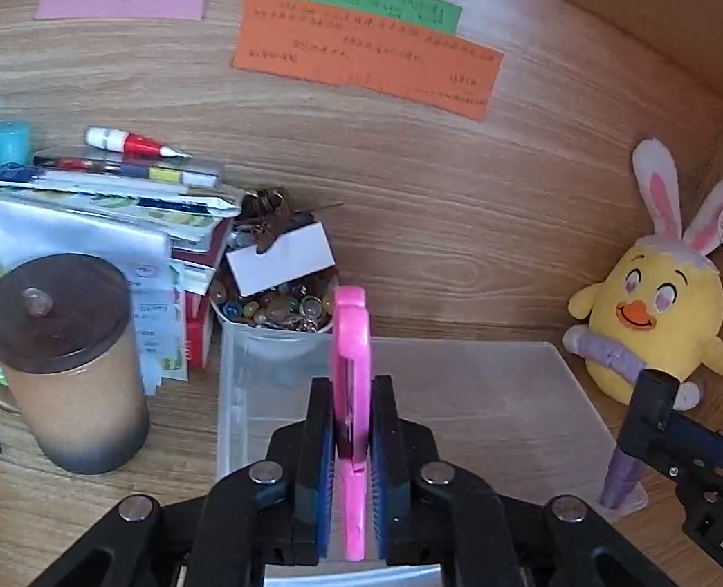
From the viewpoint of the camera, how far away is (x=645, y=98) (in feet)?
1.070

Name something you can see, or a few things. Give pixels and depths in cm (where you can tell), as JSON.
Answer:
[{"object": "clear plastic bin", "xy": [424, 411]}, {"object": "pink scissors", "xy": [351, 383]}, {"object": "table", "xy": [9, 528]}, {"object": "brown lidded mug", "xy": [68, 362], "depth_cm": 16.0}]

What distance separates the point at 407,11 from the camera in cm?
26.9

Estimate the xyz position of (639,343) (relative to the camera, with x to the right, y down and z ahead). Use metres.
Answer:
(0.267, 0.050, 0.343)

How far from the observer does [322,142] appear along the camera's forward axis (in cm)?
32.6

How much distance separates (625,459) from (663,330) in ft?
0.695

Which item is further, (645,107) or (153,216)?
(645,107)

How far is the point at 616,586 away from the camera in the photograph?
4.7 centimetres

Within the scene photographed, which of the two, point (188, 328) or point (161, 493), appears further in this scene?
point (188, 328)

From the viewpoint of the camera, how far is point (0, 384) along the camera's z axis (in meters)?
0.201

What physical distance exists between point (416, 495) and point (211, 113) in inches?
12.28

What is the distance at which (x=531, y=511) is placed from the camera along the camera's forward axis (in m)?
0.068

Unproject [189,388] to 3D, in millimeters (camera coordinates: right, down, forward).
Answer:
(-131, 73, 300)

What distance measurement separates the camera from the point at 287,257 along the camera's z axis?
0.296m

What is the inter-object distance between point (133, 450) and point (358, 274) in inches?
9.95

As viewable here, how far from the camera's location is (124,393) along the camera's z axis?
20.3cm

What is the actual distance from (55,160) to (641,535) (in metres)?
0.559

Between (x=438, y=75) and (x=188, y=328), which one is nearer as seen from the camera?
(x=188, y=328)
